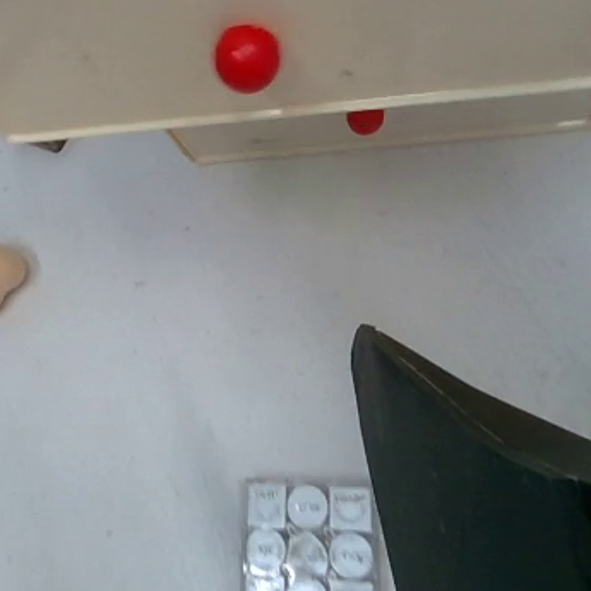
If the robot picked up the red knob at pixel (x=247, y=57) and carried it over to the silver palette at pixel (x=309, y=555), would it move up or down in the image?
down
With the gripper fixed, is moving the silver palette at pixel (x=309, y=555) to the right what it would take to align them? True or false?
false
Which horizontal direction in the frame should the gripper slide to line up with the red knob at pixel (x=247, y=57)?
right
